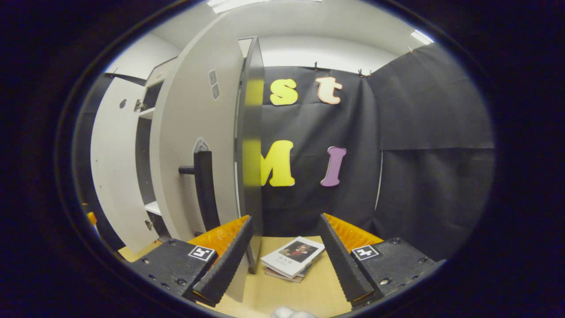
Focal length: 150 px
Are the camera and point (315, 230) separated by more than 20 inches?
Yes

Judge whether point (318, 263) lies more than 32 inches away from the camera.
No

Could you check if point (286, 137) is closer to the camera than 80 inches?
Yes

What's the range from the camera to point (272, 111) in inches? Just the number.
33.5

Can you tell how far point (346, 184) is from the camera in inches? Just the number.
34.1

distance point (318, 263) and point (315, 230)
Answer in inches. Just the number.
17.6

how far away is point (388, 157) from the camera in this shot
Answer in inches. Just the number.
29.6

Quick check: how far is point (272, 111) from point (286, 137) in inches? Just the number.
8.4

